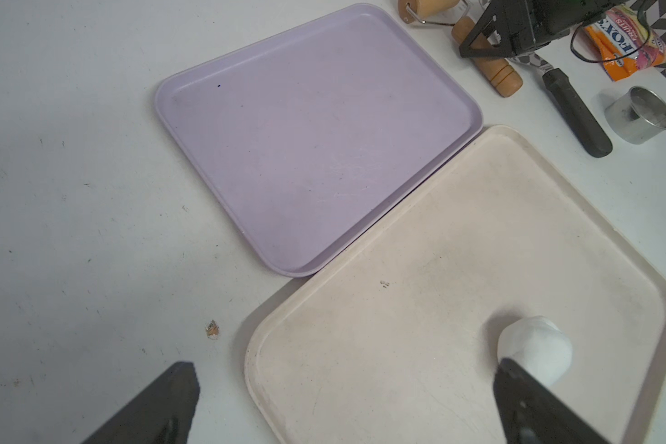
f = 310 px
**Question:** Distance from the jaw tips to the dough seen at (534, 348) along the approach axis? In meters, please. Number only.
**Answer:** 0.100

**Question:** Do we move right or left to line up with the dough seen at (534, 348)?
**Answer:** right

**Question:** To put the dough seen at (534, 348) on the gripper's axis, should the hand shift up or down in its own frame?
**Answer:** down

